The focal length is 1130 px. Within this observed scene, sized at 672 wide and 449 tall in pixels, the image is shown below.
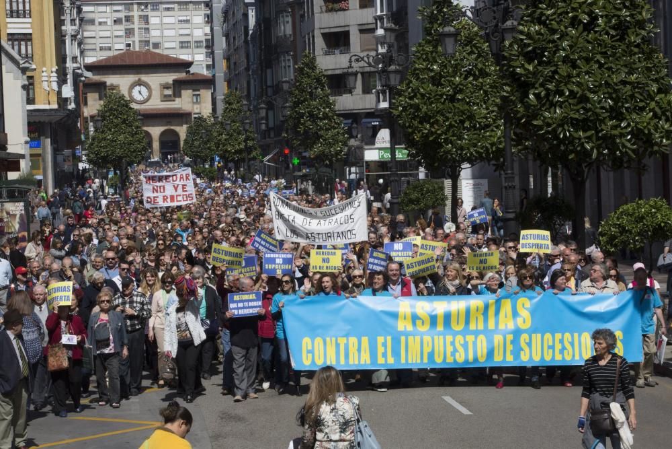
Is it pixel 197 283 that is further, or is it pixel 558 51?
pixel 558 51

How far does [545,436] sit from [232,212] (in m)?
24.5

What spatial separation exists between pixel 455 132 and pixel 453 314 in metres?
18.2

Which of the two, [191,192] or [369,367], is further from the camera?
[191,192]

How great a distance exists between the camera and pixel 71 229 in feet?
93.2

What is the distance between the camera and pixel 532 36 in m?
19.7

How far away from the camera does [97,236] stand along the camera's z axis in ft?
99.0

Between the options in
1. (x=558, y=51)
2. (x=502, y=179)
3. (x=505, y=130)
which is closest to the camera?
(x=558, y=51)

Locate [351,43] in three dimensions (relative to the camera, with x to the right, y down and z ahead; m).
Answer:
(1.05, -11.99, 75.25)

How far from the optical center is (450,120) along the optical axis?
104 feet

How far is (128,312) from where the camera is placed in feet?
48.3

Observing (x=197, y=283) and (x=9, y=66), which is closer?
(x=197, y=283)

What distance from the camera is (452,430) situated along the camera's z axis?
1208cm

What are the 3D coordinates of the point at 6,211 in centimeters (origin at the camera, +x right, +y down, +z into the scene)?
(-832, -32, 2861)

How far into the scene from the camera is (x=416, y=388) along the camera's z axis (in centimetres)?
1478

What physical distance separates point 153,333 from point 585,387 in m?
7.54

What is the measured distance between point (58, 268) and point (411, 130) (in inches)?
627

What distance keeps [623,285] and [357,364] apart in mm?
3728

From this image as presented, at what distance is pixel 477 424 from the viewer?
12.3m

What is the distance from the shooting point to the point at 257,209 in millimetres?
36125

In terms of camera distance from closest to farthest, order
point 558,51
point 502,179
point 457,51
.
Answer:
point 558,51 < point 457,51 < point 502,179

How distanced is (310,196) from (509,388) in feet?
112

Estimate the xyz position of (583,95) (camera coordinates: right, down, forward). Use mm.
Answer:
(4200, -2188, 19234)
